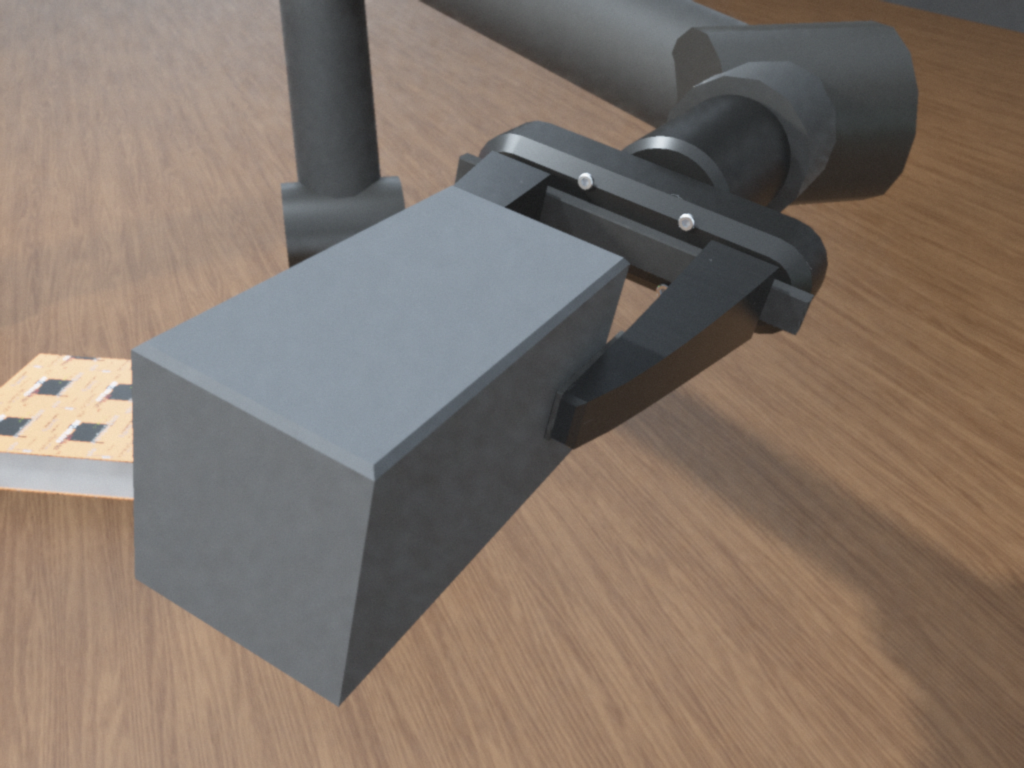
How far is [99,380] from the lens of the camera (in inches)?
31.23

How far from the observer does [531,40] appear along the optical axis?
1.710 ft

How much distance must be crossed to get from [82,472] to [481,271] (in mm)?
582

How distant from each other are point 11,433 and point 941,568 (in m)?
0.65

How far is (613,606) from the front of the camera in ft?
2.03

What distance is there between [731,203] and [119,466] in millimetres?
531

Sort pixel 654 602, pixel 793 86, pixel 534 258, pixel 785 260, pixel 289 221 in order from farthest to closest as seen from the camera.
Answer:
1. pixel 289 221
2. pixel 654 602
3. pixel 793 86
4. pixel 785 260
5. pixel 534 258

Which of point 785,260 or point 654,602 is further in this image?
point 654,602

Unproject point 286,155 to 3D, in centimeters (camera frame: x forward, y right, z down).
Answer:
(143.4, -32.1, -32.5)

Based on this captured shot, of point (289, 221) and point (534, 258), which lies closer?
point (534, 258)

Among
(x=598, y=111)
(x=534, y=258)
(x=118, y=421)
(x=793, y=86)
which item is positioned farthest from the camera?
(x=598, y=111)

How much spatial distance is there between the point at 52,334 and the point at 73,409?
21.8 centimetres

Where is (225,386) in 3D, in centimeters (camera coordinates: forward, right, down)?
(16.3, -4.6, 0.0)

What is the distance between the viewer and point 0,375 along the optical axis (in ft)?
2.85

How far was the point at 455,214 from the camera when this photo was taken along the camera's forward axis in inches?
9.14

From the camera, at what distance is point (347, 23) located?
2.279 feet

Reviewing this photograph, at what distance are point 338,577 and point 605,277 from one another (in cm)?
9.3

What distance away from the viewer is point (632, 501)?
2.341 feet

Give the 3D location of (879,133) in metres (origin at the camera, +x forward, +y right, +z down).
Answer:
(0.417, 0.152, -0.104)

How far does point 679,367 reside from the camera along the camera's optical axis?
25.3 centimetres

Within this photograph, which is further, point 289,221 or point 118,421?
point 118,421

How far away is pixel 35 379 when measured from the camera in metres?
0.79

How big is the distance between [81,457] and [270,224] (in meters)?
0.55
